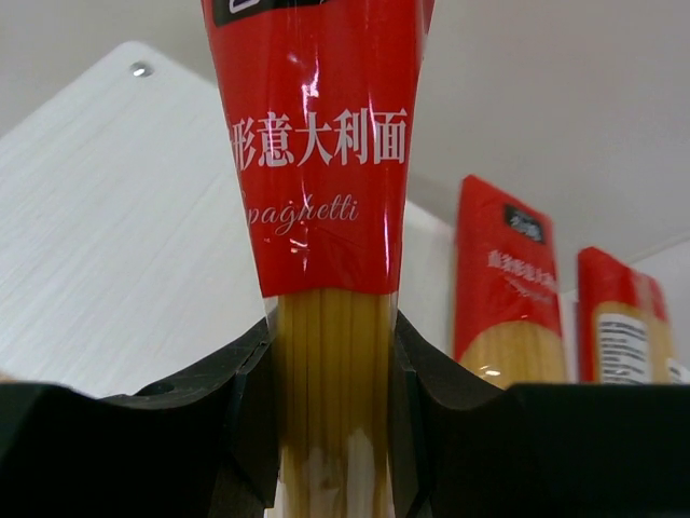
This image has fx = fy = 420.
**Depth difference? the spot at pixel [466, 257] vs. the spot at pixel [360, 484].**
Around 16.1 cm.

**Between the spot at pixel [620, 82] and the spot at pixel [360, 484], how far is it?**
Around 33.9 cm.

**Pick the nearer of the spot at pixel [446, 367] and the spot at pixel [156, 84].**
The spot at pixel [446, 367].

**Given the spot at pixel [182, 327] and the spot at pixel [620, 82], return the one closer to the camera.**
The spot at pixel [182, 327].

**What distance separates the spot at pixel [156, 84] from the spot at pixel [54, 173]?**
Around 8.6 cm.

**Compute the depth of the spot at pixel [54, 173] in camera coordinates.**
Around 21.5 cm.

